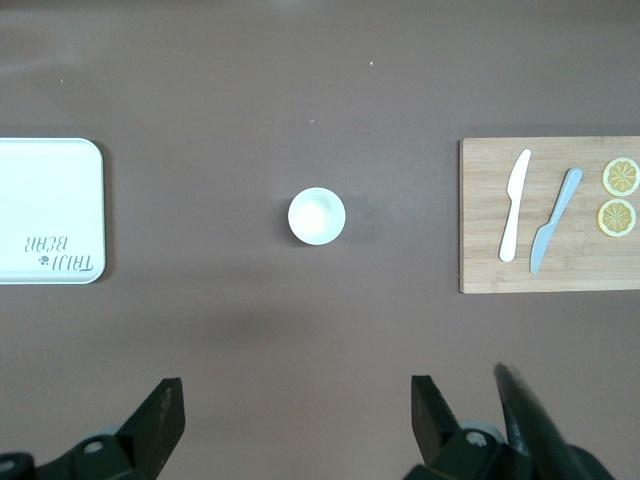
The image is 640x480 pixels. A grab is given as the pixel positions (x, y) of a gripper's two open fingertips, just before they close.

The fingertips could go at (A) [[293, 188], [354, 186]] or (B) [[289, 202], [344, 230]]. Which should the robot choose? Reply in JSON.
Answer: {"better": "B", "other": "slips"}

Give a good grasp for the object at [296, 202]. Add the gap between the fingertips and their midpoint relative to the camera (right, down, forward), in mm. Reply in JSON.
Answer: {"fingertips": [[285, 213], [347, 220]], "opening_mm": 90, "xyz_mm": [-8, -35, 558]}

